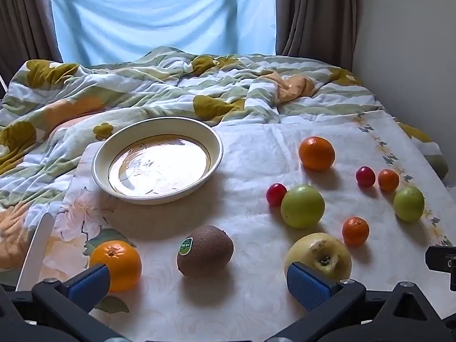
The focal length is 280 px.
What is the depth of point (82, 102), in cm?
87.9
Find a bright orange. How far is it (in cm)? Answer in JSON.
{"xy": [121, 258], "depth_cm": 26.8}
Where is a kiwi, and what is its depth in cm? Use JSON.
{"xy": [207, 250], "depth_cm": 27.4}
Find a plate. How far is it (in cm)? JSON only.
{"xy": [157, 160], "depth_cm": 42.5}
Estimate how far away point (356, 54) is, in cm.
115.2
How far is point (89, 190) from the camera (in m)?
0.40
